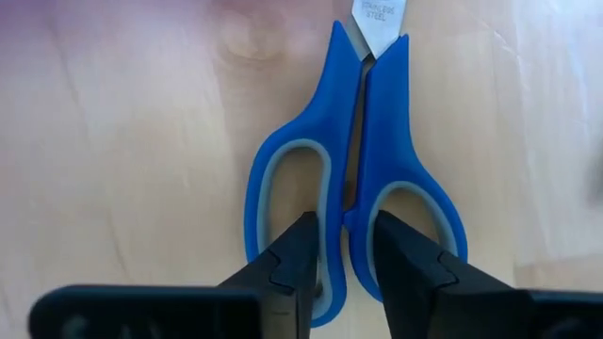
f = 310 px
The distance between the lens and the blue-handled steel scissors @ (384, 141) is 10 cm.
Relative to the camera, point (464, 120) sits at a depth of 11 cm.
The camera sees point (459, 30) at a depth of 10 cm.
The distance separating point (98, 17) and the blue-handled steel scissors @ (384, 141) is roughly 10 cm.
